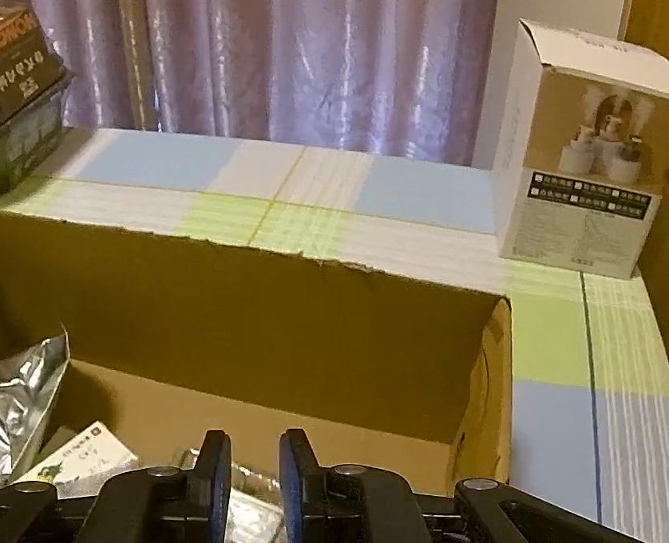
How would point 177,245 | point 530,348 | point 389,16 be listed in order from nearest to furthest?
point 177,245 → point 530,348 → point 389,16

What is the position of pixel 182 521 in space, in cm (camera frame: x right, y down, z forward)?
(-2.2, 3.8, 8.5)

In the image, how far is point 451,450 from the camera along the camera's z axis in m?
0.341

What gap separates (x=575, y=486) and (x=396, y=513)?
30.1cm

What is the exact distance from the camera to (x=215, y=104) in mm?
1460

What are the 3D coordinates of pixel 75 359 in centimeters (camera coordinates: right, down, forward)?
(-16.9, 5.7, 37.1)

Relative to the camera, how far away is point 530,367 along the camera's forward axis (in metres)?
0.401

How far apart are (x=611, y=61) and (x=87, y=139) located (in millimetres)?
511

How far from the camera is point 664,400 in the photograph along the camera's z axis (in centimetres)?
38.5

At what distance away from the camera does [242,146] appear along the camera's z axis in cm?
60.5

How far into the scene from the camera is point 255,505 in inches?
11.33

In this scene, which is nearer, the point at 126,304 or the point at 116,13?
the point at 126,304

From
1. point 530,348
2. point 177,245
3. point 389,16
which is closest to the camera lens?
point 177,245

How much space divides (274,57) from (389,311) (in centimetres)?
120.5

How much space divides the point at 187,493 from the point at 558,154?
1.299 feet

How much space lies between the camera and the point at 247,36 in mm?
1340

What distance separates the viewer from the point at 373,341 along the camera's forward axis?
30.8 centimetres

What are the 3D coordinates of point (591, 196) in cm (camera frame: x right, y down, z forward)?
(19.8, -5.8, 43.3)

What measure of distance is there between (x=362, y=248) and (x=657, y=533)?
30.2cm

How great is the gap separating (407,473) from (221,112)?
4.218 feet

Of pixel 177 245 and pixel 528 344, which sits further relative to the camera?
pixel 528 344

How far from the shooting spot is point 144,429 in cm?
33.9
